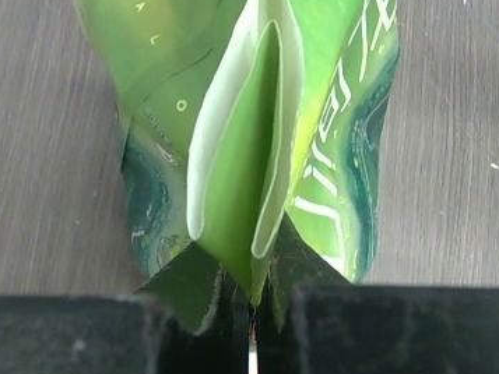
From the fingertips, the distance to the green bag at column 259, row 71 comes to 0.04m.
